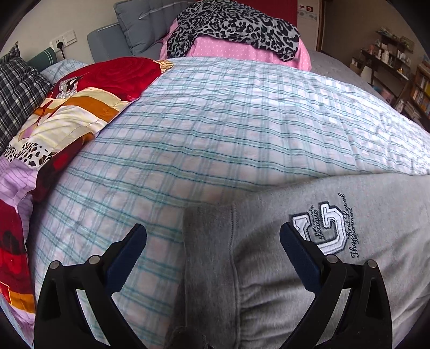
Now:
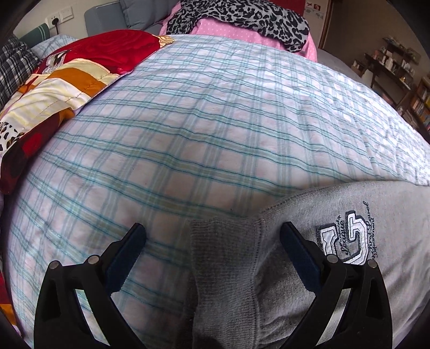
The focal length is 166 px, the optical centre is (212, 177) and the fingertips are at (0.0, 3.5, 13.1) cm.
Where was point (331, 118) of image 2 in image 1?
[315, 123]
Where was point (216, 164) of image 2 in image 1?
[208, 172]
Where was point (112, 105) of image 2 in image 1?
[126, 129]
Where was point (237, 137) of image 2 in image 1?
[226, 150]
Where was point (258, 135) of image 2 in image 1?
[243, 147]
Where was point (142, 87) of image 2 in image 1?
[149, 112]
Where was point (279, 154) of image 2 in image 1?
[260, 160]
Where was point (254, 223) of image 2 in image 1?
[227, 206]
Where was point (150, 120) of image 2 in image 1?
[158, 141]
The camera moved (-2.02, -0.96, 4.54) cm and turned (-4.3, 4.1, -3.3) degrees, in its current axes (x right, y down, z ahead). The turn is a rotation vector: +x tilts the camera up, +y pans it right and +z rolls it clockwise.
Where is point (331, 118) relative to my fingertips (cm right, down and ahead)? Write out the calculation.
In image 1: (315, 123)
Lens distortion: too large to triangulate
Depth by eye: about 20.3 cm
Right of the camera: about 19.1 cm
Down from the camera: about -9.4 cm
From the fingertips = (right, down, depth) - fingertips = (19.1, -9.4, 20.3) - (0.0, 3.5, 13.1) = (19.1, -12.9, 7.2) cm
Between the fingers? no
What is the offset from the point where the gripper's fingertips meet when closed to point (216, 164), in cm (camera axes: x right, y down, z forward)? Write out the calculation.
In image 1: (208, 172)
Lens distortion: small
Without the rotation = (208, 172) rotated by (4.3, -4.1, 3.3) degrees = (197, 159)
Disparity in x = 197 - 216 = -19 px
Pixels from centre = 197 - 212 = -15 px
Depth = (focal length * move right - pixels from centre * move ahead) / disparity = (166 * (-2.02) - (-15) * 4.54) / (-19) = (-335.32 - (-68.1)) / (-19) = -267.22 / (-19) = 14.1 cm
Right of the camera = (x - centre x) * depth / focal length = (216 - 212) * 14.1 / 166 = 0.3 cm
Down from the camera = (y - centre y) * depth / focal length = (164 - 177) * 14.1 / 166 = -1.1 cm
From the fingertips = (right, down, depth) - fingertips = (0.3, -1.1, 14.1) - (0.0, 3.5, 13.1) = (0.3, -4.6, 1.0) cm
Between the fingers? no
